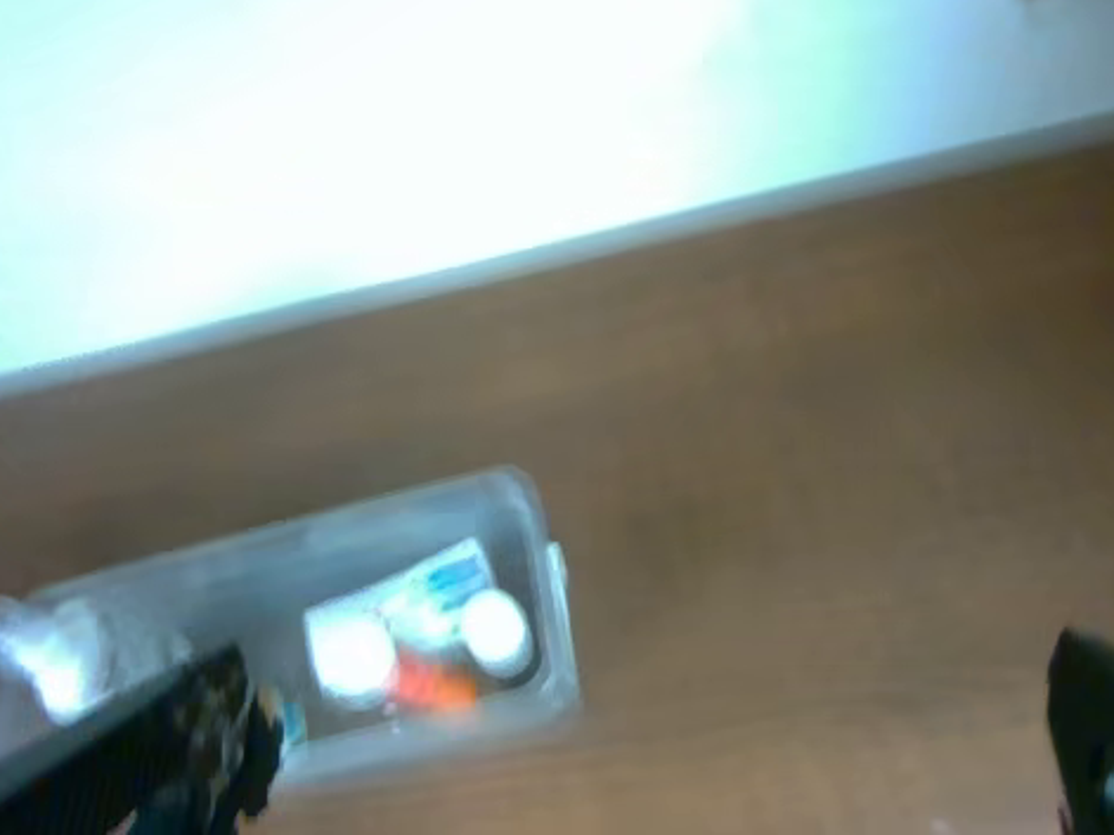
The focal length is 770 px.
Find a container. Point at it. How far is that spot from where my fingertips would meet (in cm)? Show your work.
Where the fingertips would meet: at (618, 688), depth ≈ 9.5 cm
Container: at (230, 587), depth ≈ 49.7 cm
Ahead = object depth − fingertip depth = 49.7 − 9.5 = 40.2 cm
Right of the fingertips ≈ -25.3 cm
Down from the fingertips ≈ 8.3 cm
Distance = √(ahead² + right² + down²) = √(40.2² + (-25.3)² + 8.3²) = 48.2 cm
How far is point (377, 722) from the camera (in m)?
0.484
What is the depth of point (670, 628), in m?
0.487
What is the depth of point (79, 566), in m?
0.583
